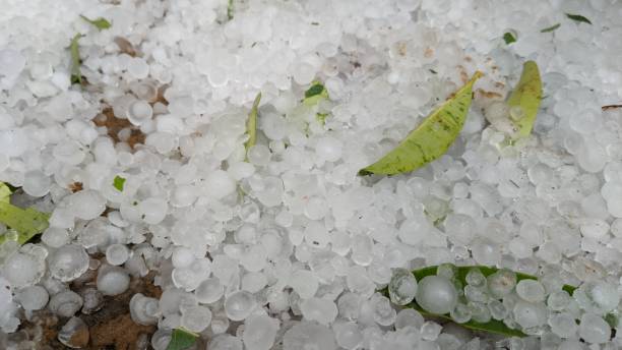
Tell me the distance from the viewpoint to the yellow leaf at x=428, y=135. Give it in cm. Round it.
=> 42 centimetres.
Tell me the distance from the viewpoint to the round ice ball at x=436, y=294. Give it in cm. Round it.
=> 37 centimetres.
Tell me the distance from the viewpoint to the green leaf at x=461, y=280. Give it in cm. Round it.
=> 39 centimetres.
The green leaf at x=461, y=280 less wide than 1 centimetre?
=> Nope.
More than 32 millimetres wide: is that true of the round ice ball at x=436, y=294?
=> Nope.
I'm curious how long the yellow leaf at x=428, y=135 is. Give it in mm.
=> 72 millimetres.
